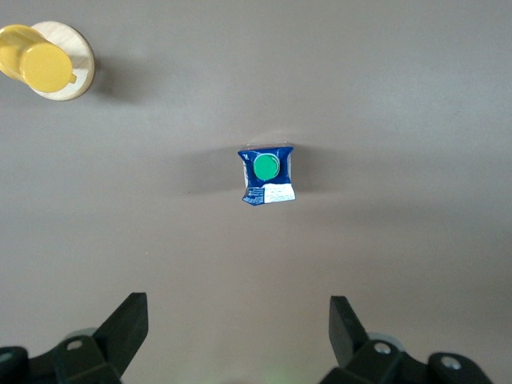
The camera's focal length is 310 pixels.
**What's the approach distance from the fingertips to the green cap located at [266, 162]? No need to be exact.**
approx. 22 cm

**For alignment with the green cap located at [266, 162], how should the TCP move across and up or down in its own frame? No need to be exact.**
right by 2 cm, then up by 8 cm

